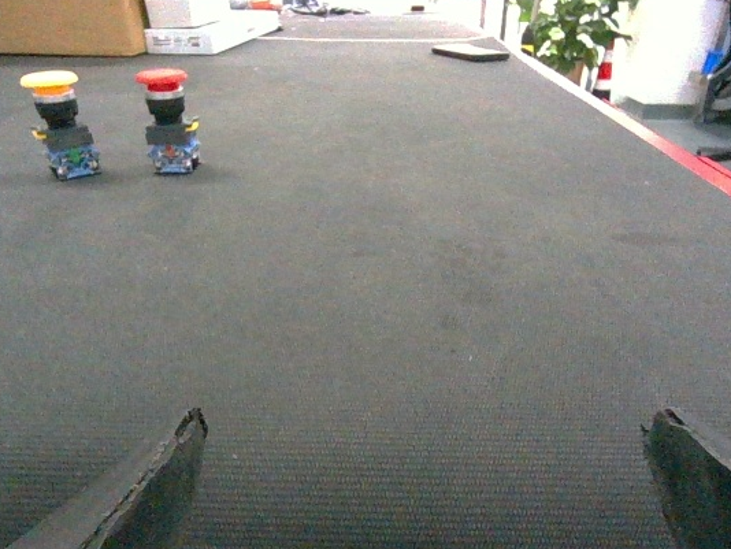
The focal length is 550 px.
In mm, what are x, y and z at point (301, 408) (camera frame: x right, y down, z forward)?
(-26, 56, 225)

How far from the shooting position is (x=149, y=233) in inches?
14.39

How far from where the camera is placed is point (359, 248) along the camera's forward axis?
0.345 metres

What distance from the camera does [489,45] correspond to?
125.7 centimetres

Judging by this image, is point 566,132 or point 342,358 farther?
point 566,132

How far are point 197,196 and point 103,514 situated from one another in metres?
0.376

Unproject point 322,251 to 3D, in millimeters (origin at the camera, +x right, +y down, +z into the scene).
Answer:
(-27, -14, 343)

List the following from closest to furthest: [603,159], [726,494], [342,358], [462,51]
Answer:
[726,494] < [342,358] < [603,159] < [462,51]

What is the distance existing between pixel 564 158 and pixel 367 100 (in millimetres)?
319

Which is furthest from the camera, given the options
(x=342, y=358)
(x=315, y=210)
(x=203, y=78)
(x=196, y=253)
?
(x=203, y=78)

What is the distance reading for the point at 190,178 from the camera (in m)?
0.457

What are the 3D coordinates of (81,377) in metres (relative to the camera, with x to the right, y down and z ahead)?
(-0.124, 0.045, 0.239)

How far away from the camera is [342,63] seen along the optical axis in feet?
3.418

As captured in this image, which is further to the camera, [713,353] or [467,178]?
[467,178]

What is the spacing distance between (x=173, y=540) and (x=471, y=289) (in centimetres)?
23.5

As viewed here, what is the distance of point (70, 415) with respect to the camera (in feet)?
0.726

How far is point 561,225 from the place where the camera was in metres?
0.382

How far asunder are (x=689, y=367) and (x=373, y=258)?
17.6 centimetres

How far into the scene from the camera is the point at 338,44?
1317 mm

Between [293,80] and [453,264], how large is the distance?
65.4 cm

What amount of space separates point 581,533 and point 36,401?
22.1 cm

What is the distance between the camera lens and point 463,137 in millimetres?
591

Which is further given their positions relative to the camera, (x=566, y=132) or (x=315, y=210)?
(x=566, y=132)
